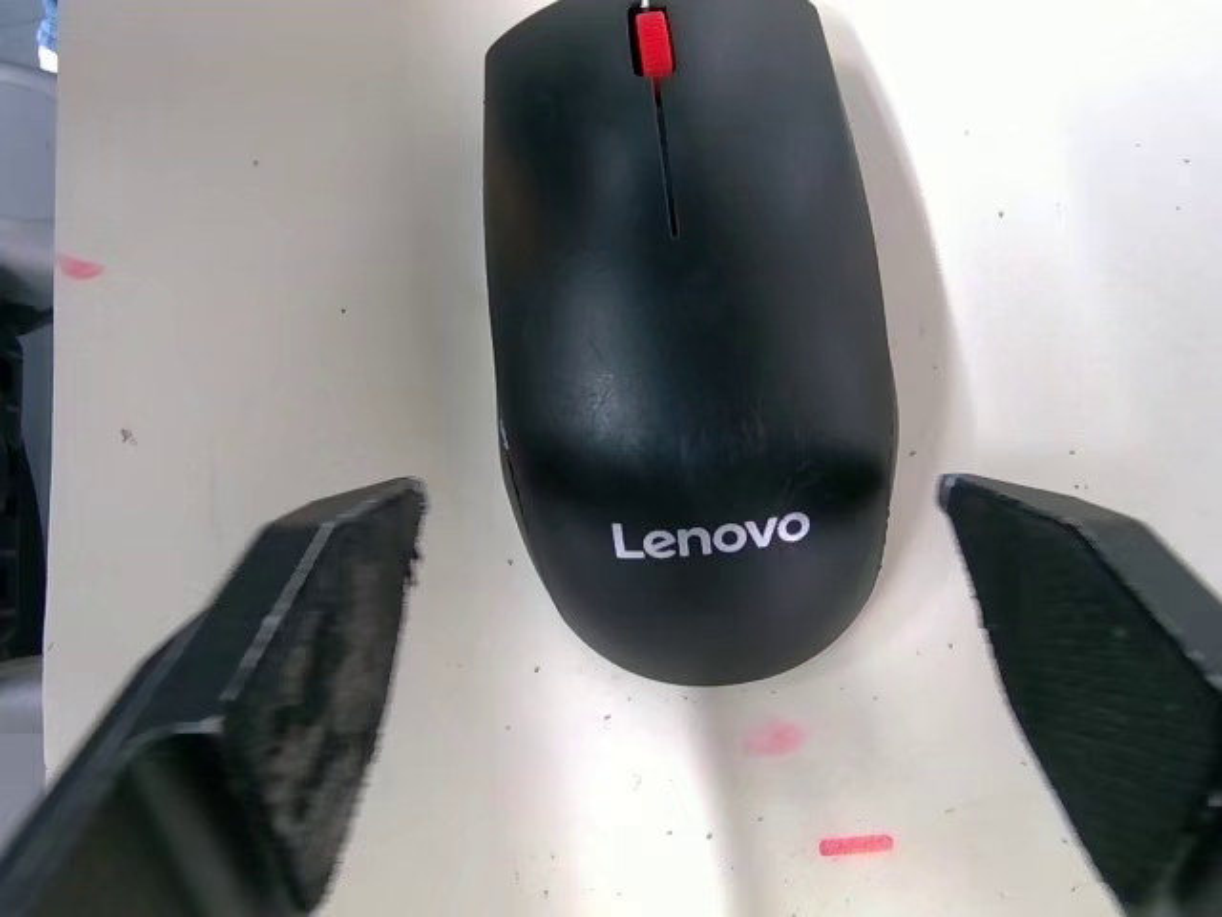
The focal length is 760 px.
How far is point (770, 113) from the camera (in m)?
0.119
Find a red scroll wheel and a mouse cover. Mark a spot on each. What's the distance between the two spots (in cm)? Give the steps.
Red scroll wheel: pixel (653, 37), depth ≈ 12.0 cm
Mouse cover: pixel (690, 363), depth ≈ 10.6 cm
Gap across the image ≈ 5.5 cm
Depth gap = 12.0 - 10.6 = 1.4 cm
Straight-line distance = √(gap across the image² + depth gap²) = √(5.5² + 1.4²) = 5.7 cm
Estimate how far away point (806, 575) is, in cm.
10.7
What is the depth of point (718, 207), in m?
0.112
